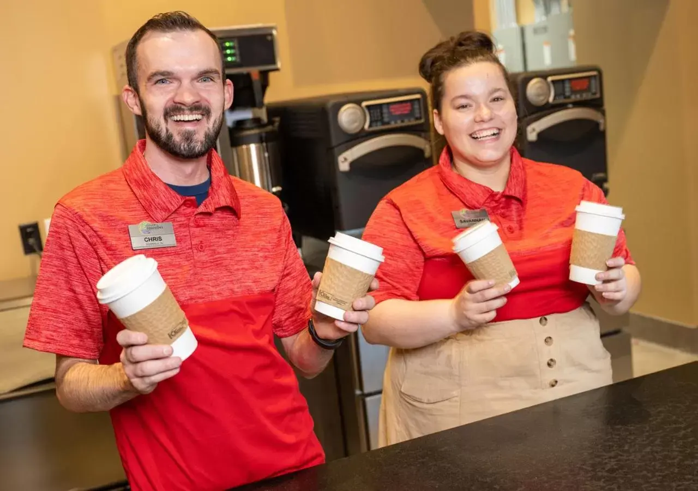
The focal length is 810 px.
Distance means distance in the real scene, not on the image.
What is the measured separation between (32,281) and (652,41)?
3.09 meters

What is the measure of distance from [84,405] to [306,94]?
2.33 meters

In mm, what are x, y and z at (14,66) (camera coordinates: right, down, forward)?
(-1187, -634, 2871)

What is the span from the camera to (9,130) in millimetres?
2877

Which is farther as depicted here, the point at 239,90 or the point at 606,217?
the point at 239,90

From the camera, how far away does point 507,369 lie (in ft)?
5.76

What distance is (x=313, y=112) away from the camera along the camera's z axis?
9.18ft

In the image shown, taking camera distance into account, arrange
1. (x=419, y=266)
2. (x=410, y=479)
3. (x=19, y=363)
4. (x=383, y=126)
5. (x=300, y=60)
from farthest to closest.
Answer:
(x=300, y=60) > (x=383, y=126) > (x=19, y=363) > (x=419, y=266) > (x=410, y=479)

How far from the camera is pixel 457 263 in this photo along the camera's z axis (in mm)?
1786

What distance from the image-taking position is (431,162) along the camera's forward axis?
9.66ft

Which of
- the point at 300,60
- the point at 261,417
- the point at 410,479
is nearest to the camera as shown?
the point at 410,479

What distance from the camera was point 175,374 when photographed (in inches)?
53.5

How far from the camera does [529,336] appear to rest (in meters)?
1.76

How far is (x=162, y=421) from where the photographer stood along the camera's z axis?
1461mm

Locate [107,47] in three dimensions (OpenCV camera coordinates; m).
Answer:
(-0.90, -0.74, 3.03)

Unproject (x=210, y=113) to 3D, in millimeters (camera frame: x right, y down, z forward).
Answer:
(-265, -253, 1546)

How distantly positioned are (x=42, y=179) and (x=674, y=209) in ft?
9.69

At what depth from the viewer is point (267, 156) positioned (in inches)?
113

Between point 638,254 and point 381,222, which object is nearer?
point 381,222

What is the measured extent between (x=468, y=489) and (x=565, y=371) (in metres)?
0.77

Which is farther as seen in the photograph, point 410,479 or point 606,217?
point 606,217

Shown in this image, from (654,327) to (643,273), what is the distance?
29cm

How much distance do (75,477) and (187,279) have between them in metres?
1.25
